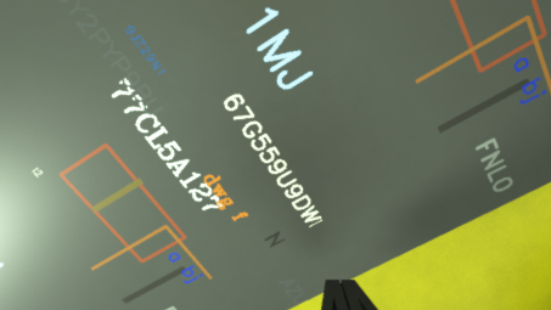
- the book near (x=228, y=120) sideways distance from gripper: 0.031 meters left
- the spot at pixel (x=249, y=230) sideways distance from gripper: 0.026 meters left
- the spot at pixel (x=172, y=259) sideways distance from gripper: 0.051 meters left
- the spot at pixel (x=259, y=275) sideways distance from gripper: 0.022 meters left
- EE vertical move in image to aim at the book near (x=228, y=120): up
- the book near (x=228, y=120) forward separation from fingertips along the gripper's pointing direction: 0.017 meters
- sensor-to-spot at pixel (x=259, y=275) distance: 0.125 meters
